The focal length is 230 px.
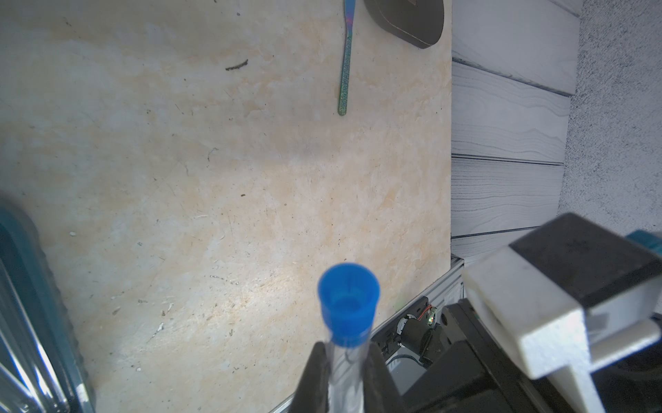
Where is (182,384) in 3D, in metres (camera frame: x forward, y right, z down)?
(0.268, -0.182, 0.180)

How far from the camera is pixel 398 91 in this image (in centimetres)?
43.8

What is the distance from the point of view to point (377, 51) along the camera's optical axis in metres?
0.393

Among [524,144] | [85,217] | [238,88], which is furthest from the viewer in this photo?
[524,144]

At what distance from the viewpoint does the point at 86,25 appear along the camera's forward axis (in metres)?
0.191

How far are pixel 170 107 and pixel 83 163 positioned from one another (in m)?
0.085

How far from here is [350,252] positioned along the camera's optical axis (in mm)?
414

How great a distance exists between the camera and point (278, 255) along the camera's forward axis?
32.6 cm

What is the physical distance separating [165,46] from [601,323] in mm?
342

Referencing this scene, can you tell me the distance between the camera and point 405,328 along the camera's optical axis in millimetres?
506

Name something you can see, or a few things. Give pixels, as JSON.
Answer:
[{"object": "blue-capped tube", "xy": [348, 304]}]

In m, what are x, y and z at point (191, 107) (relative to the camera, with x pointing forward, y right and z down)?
(0.242, -0.154, -0.110)

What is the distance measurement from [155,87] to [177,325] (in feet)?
0.762

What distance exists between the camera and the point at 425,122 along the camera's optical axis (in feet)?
1.660

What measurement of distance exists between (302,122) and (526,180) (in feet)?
1.826

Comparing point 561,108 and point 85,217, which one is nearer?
point 85,217

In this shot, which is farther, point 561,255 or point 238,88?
point 238,88

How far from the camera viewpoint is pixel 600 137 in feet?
1.489
